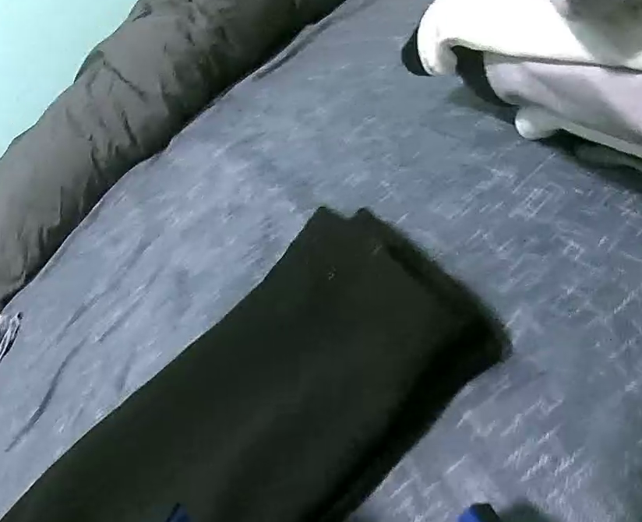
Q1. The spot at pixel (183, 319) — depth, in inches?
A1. 12.0

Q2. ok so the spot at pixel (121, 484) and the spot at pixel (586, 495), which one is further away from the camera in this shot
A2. spot at pixel (121, 484)

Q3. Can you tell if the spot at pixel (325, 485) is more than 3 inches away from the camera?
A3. yep

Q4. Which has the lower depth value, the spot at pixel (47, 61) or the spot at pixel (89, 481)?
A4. spot at pixel (89, 481)

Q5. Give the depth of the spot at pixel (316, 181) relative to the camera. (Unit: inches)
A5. 13.3

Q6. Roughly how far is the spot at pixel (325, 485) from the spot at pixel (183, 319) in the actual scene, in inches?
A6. 7.4

